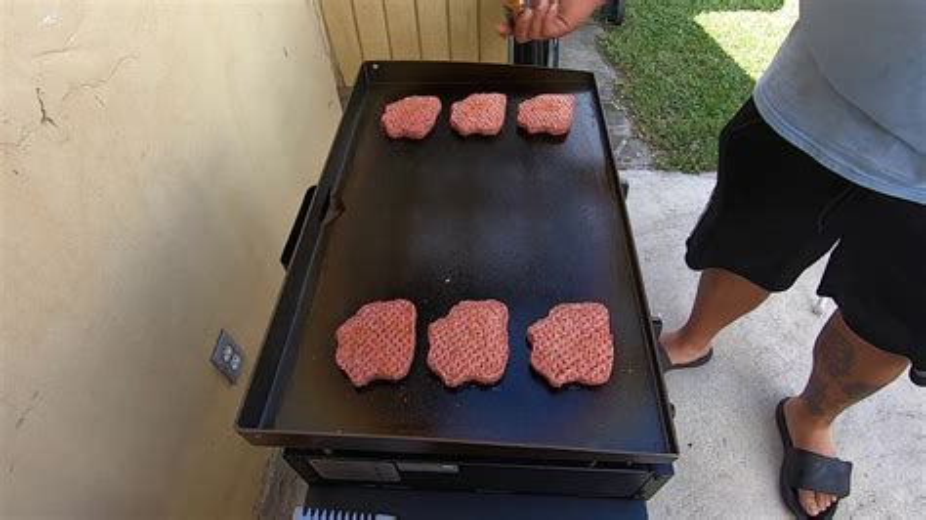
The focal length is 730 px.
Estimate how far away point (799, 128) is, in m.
1.041
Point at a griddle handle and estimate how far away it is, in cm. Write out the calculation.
Pixel: (297, 227)
Edges: (284, 268), (313, 186)
Size in the image = √((313 − 284)² + (268 − 186)²) = 87 px
Physical size ≈ 14.1 cm
Distance from the camera = focal length × physical size ÷ size in the image = 730 × 14.1 ÷ 87 = 118.3 cm
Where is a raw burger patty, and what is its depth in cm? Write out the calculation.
Pixel: (378, 343)
Edges: (350, 380), (409, 302)
Size in the image = √((409 − 350)² + (380 − 302)²) = 98 px
Physical size ≈ 13.6 cm
Distance from the camera = focal length × physical size ÷ size in the image = 730 × 13.6 ÷ 98 = 101.3 cm
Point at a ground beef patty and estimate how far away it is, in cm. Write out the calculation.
Pixel: (573, 345)
Edges: (532, 364), (610, 327)
Size in the image = √((610 − 532)² + (364 − 327)²) = 86 px
Physical size ≈ 12.0 cm
Distance from the camera = focal length × physical size ÷ size in the image = 730 × 12.0 ÷ 86 = 101.9 cm
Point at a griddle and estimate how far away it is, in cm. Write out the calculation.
Pixel: (452, 259)
Edges: (424, 454), (510, 67)
Size in the image = √((510 − 424)² + (454 − 67)²) = 396 px
Physical size ≈ 61.9 cm
Distance from the camera = focal length × physical size ÷ size in the image = 730 × 61.9 ÷ 396 = 114.1 cm
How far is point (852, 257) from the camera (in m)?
1.129
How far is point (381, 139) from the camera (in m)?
1.338
